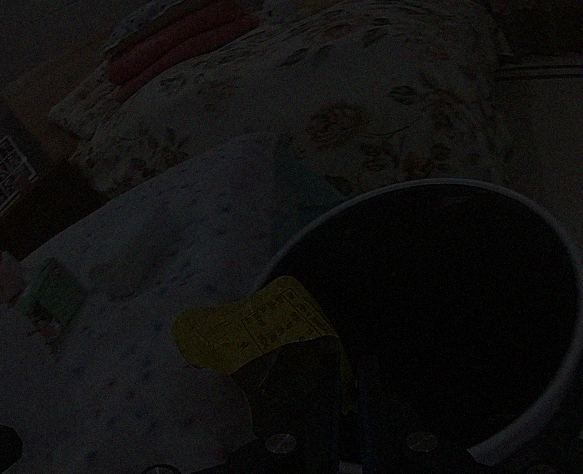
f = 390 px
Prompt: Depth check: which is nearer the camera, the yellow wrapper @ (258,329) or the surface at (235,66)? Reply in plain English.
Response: The yellow wrapper @ (258,329).

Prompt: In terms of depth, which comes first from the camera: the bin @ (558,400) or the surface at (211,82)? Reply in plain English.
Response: It's the bin @ (558,400).

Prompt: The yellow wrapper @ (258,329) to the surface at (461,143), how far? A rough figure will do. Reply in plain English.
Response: Around 74 cm, point to point.

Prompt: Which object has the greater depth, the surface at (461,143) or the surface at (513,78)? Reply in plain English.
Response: The farther one is the surface at (513,78).

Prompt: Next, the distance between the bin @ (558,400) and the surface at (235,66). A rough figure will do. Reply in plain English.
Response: About 105 cm apart.

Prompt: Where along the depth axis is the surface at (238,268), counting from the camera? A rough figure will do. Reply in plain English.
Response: 27 cm.

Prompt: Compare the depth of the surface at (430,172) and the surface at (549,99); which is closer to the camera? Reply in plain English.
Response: The closer one is the surface at (430,172).

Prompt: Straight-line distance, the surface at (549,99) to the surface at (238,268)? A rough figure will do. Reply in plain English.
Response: That's roughly 141 cm.

